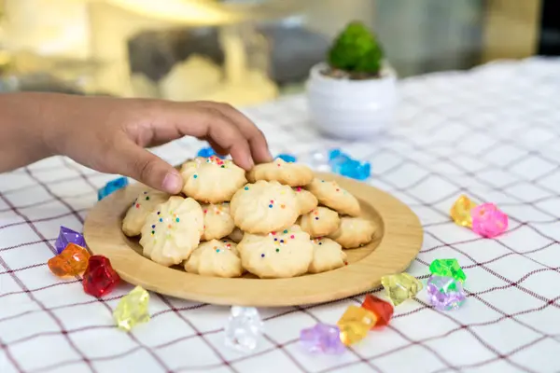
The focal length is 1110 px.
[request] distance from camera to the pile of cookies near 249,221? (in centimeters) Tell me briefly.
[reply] The camera is 65.9 centimeters from the pile of cookies near 249,221.
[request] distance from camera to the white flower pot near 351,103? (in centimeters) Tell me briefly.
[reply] Roughly 93.8 centimeters.
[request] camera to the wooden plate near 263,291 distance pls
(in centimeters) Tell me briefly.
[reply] About 62.4 centimeters from the camera.
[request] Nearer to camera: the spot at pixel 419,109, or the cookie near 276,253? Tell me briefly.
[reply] Pretty sure it's the cookie near 276,253.
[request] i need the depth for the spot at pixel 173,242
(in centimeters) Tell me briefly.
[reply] It's 65.3 centimeters away.
